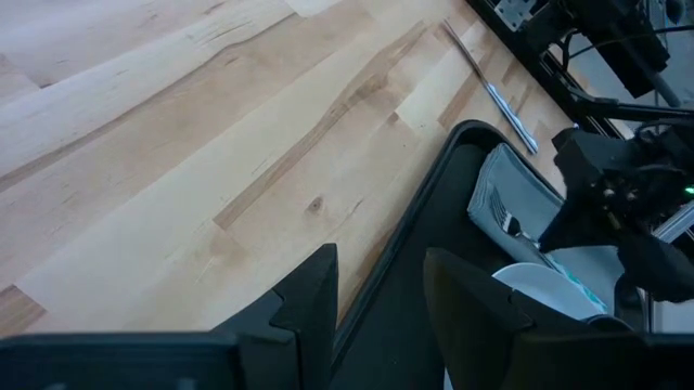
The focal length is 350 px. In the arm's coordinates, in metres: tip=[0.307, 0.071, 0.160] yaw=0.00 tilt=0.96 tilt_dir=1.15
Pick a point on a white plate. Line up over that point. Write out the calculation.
White plate: pixel (528, 277)
Spot straight below the gripper: (245, 328)
Error right in the image ≈ 0.274 m
Error up in the image ≈ 0.064 m
Image right, in the arm's axes = (cos(yaw), sin(yaw)) = (cos(0.00), sin(0.00)) = (1.000, 0.000)
Image up, in the arm's axes = (-sin(yaw), cos(yaw)) = (0.000, 1.000)
Move = error right · image right + error up · image up = 0.274 · (1.000, 0.000) + 0.064 · (0.000, 1.000) = (0.274, 0.064) m
Goal = tip + move = (0.307, 0.071) + (0.274, 0.064) = (0.581, 0.135) m
Length of the move = √(0.274² + 0.064²) = 0.281 m
Lined up already (within 0.02 m)? 0.281 ≥ 0.02, so no
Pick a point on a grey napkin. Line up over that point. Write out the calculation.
Grey napkin: pixel (531, 200)
Spot straight below the gripper: (245, 328)
Error right in the image ≈ 0.315 m
Error up in the image ≈ 0.164 m
Image right, in the arm's axes = (cos(yaw), sin(yaw)) = (cos(0.00), sin(0.00)) = (1.000, 0.000)
Image up, in the arm's axes = (-sin(yaw), cos(yaw)) = (0.000, 1.000)
Move = error right · image right + error up · image up = 0.315 · (1.000, 0.000) + 0.164 · (0.000, 1.000) = (0.315, 0.164) m
Goal = tip + move = (0.307, 0.071) + (0.315, 0.164) = (0.622, 0.235) m
Length of the move = √(0.315² + 0.164²) = 0.355 m
Lined up already (within 0.02 m)? 0.355 ≥ 0.02, so no
